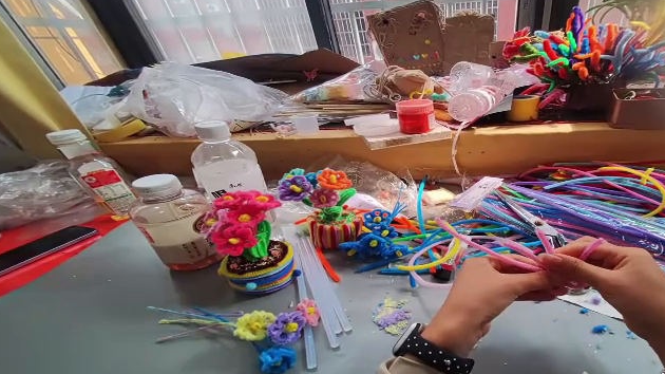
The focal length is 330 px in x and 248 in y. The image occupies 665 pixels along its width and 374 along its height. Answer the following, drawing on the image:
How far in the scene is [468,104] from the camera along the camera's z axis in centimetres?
51.3

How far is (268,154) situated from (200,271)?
11.78 inches

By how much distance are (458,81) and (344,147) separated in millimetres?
292

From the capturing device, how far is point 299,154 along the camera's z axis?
0.655m

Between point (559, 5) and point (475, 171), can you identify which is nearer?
point (475, 171)

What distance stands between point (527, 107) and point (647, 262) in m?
0.453

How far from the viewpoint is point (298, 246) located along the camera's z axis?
0.495 m

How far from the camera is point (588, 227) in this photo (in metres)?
0.351

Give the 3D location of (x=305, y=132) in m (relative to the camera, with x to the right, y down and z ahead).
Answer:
(-0.042, -0.134, 0.661)

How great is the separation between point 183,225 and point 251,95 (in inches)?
17.34

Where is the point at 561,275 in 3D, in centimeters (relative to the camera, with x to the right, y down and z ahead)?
(17.7, 9.3, 22.4)

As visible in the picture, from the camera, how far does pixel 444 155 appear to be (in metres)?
0.589

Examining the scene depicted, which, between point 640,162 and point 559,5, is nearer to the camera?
point 640,162

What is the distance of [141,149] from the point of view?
82.4 cm

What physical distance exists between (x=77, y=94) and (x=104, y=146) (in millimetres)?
370

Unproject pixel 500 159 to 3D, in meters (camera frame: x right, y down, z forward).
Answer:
(0.291, -0.066, 0.532)

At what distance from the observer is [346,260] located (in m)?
0.440

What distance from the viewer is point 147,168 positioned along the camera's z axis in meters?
0.837

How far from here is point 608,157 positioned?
44.7 cm

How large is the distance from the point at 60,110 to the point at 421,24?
90.9 centimetres
